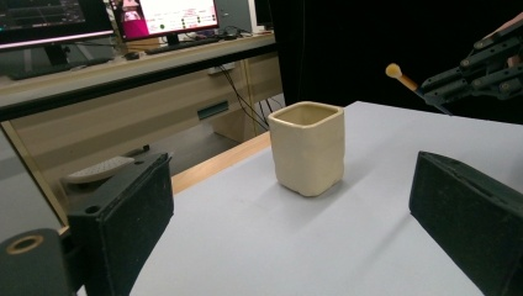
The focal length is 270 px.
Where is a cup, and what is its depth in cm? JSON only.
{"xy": [299, 170], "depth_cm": 34.4}
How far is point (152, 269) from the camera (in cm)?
29.1
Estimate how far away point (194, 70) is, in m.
1.11
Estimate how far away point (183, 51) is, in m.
1.38
